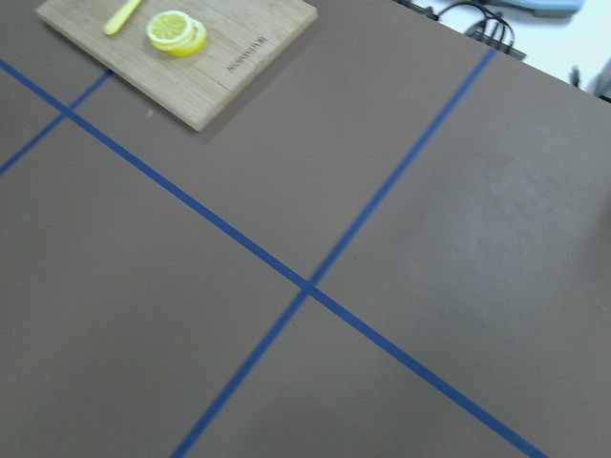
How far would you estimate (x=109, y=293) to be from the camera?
47.1cm

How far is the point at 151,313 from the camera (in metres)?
0.460

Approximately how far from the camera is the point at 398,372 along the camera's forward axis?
425 mm

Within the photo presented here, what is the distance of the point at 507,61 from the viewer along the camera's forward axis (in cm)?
56.2

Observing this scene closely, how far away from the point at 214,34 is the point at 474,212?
40.2cm

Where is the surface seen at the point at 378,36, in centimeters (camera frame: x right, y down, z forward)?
(9.6, -25.5, 59.0)

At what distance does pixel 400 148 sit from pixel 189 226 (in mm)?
261

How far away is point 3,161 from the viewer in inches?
21.54

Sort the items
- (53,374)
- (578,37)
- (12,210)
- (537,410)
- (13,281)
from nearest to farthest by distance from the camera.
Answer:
1. (537,410)
2. (53,374)
3. (13,281)
4. (12,210)
5. (578,37)

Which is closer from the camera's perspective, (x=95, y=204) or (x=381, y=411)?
(x=381, y=411)

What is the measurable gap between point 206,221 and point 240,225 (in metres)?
0.039

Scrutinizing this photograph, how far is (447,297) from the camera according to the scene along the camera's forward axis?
1.478 feet

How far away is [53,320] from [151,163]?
0.204 meters

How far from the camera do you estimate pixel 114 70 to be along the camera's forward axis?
1.908 feet

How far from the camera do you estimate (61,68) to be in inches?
23.71

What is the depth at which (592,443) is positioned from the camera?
0.392 metres

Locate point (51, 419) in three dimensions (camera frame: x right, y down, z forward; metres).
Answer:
(-0.247, 0.186, 0.425)

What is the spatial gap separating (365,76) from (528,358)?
375 mm

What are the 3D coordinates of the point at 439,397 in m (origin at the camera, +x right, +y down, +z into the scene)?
(0.125, 0.160, 0.415)

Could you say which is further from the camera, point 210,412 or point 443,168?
point 443,168

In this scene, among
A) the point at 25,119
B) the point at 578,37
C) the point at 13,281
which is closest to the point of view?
the point at 13,281

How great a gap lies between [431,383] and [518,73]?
1.297 ft

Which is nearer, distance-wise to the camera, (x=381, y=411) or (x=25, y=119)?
(x=381, y=411)
